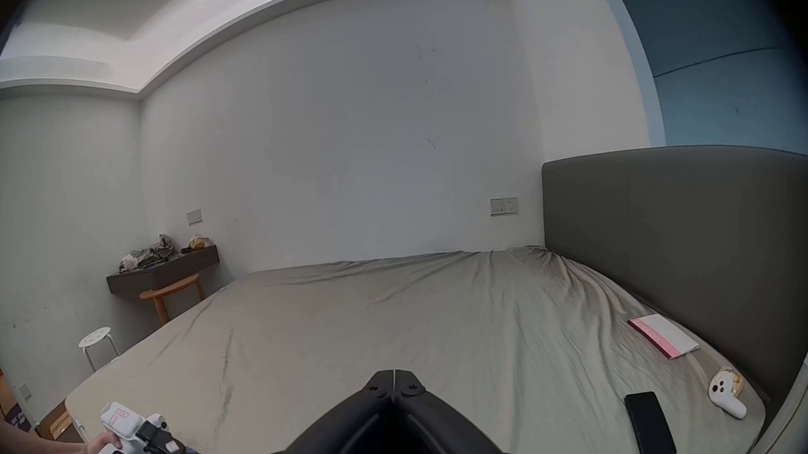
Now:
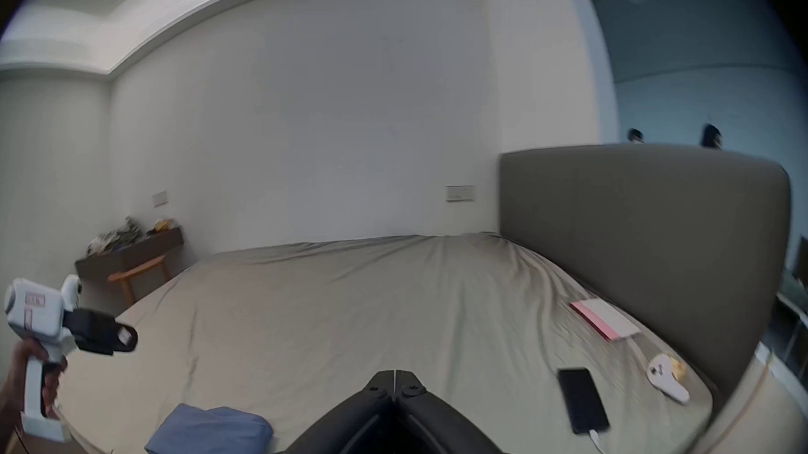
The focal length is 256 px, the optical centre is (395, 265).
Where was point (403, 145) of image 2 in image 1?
[443, 159]
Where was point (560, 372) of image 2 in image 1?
[627, 398]
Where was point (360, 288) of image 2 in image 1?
[408, 310]
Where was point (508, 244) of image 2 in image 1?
[556, 258]
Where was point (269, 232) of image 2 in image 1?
[307, 250]
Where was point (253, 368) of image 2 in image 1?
[294, 400]
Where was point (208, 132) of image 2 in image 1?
[241, 150]
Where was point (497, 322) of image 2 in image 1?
[558, 345]
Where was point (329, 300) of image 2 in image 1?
[375, 324]
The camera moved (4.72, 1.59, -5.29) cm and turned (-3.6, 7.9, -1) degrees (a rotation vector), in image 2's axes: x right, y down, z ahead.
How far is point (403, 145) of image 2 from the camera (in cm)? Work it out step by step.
In image 1: (443, 159)
Lens distortion: too large to triangulate
Estimated depth ~ 139.0 cm
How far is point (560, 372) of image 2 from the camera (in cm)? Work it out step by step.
In image 1: (627, 398)
Lens distortion: too large to triangulate
Estimated depth ~ 43.6 cm
